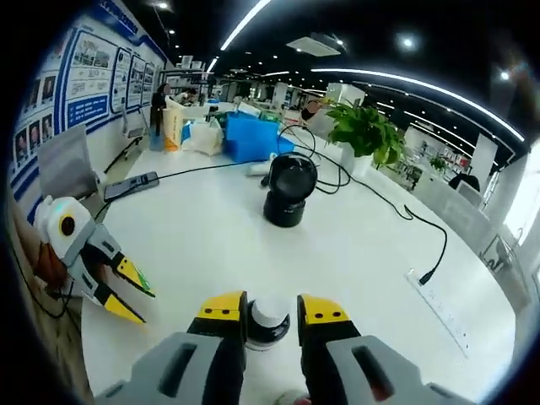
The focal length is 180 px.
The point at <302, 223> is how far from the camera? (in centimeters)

37 centimeters, roughly.

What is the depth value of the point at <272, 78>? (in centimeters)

It's roughly 488 centimeters from the lens.

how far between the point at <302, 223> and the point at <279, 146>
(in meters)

roughly 0.34 meters

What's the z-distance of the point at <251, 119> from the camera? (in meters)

0.50 meters from the camera.

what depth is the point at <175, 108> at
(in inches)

The depth is 18 inches.

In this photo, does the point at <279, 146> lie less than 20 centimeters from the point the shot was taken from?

No.

